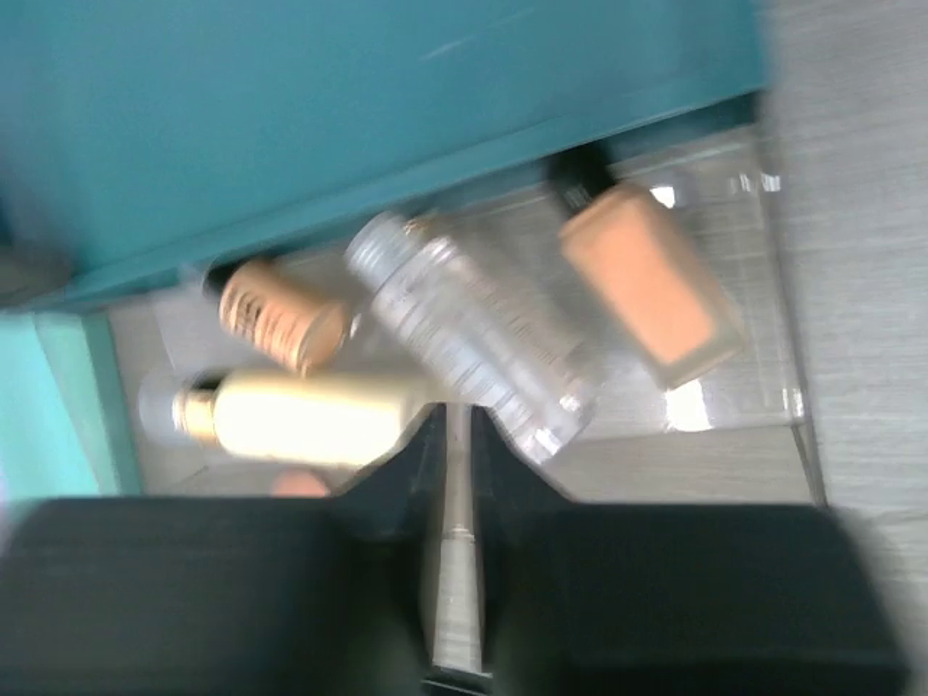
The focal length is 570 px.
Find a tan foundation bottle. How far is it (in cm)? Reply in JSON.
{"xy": [624, 242], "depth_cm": 19.3}
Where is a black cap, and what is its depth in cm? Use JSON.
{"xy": [582, 177], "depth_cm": 19.9}
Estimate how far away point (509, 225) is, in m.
0.325
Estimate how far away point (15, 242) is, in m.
0.260
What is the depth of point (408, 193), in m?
0.171
